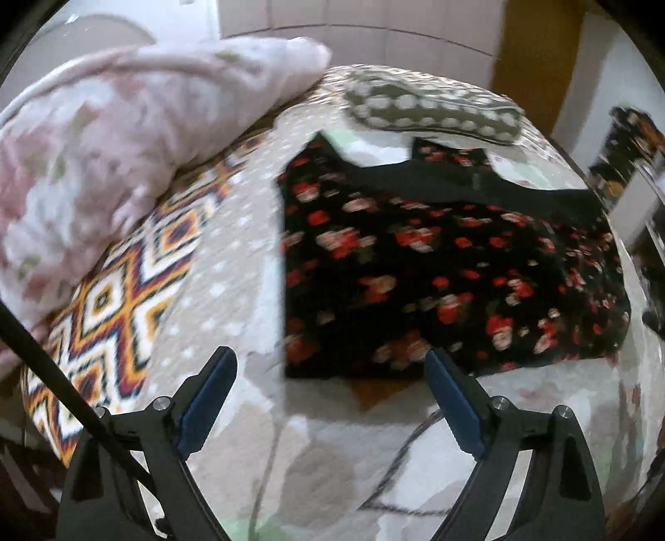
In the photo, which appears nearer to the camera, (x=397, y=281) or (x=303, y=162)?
(x=397, y=281)

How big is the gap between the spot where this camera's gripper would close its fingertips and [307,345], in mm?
36

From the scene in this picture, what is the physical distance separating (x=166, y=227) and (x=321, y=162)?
225 mm

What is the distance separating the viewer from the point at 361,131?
42.9 cm

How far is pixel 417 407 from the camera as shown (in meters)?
0.176

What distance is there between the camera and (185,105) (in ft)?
0.813

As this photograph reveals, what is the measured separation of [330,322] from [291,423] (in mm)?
86

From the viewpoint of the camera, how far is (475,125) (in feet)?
1.310

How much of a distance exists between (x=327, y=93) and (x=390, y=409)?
2.563 ft

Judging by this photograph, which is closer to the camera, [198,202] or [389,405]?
[389,405]

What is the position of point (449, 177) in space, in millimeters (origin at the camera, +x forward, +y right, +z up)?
(291, 155, 133)

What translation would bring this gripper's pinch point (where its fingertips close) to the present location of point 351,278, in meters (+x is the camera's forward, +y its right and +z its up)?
(0.043, 0.014, 0.035)

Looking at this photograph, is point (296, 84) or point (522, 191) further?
point (296, 84)

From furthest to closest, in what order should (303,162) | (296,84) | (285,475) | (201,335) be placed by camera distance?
(296,84) > (303,162) > (201,335) > (285,475)

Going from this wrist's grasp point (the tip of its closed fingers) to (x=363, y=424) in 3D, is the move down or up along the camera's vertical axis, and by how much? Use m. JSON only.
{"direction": "down", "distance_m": 0.076}

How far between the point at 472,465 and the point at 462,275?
15.7 cm

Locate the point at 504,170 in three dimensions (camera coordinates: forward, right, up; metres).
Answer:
(0.378, 0.338, 0.209)

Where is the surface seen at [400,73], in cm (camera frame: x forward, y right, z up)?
(80.8, 30.3, 88.5)

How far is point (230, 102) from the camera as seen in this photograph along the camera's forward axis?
0.316 metres

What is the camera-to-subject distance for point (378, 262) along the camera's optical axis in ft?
0.585

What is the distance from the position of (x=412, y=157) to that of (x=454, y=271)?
209 mm

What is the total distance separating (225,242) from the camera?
265 millimetres

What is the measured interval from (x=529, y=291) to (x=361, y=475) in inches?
7.34

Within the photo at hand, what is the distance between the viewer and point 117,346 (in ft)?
0.653

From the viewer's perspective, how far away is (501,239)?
0.184 m

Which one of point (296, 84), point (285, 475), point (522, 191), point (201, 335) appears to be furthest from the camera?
point (296, 84)

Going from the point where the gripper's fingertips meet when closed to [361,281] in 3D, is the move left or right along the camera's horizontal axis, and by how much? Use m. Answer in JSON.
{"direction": "right", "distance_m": 0.021}
